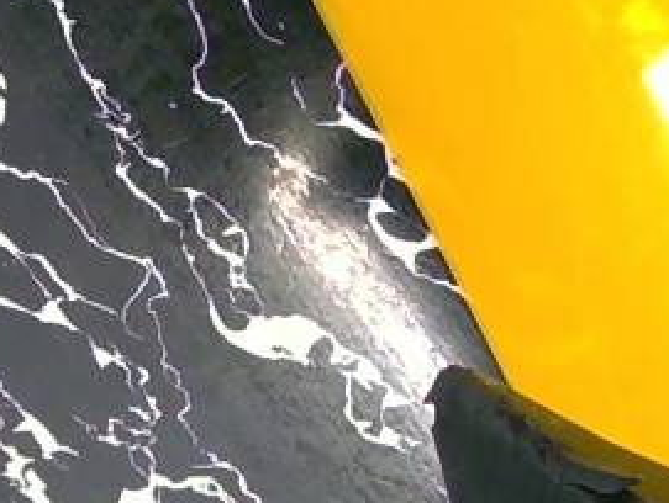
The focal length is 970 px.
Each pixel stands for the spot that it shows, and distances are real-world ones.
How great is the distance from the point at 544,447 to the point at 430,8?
169 mm

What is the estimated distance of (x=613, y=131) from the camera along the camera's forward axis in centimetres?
26.3

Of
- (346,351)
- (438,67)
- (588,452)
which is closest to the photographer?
(588,452)

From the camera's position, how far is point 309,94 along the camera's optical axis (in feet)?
0.87

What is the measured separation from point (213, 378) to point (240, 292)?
0.03 m

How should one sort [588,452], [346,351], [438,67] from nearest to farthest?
[588,452] → [438,67] → [346,351]

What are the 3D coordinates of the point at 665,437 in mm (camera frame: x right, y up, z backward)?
(90, -51, -283)

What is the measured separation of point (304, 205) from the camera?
0.28 metres

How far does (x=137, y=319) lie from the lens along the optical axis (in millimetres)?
288

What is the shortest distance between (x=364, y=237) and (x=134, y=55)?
0.271 ft

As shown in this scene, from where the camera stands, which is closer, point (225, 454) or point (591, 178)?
point (591, 178)

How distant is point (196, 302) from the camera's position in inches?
11.22

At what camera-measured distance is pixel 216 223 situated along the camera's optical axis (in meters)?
0.28

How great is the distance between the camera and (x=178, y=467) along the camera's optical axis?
11.80 inches

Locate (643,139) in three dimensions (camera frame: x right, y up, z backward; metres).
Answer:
(0.078, 0.029, -0.263)

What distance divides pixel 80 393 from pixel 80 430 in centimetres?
1.3

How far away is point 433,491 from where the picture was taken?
11.57 inches

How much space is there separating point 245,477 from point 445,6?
0.15m

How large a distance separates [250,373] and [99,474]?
0.205 feet

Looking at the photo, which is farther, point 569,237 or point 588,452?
point 569,237

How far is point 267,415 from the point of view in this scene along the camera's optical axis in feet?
0.96

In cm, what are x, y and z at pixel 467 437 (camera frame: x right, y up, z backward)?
(1.8, -2.6, -13.9)

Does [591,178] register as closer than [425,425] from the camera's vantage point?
Yes
